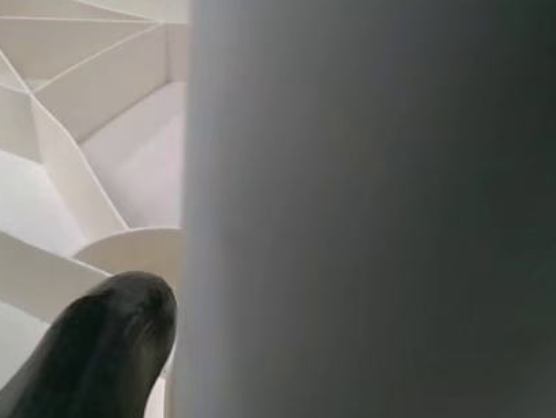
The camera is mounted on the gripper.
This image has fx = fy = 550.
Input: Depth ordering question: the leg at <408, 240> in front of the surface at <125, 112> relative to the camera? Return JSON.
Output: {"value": true}
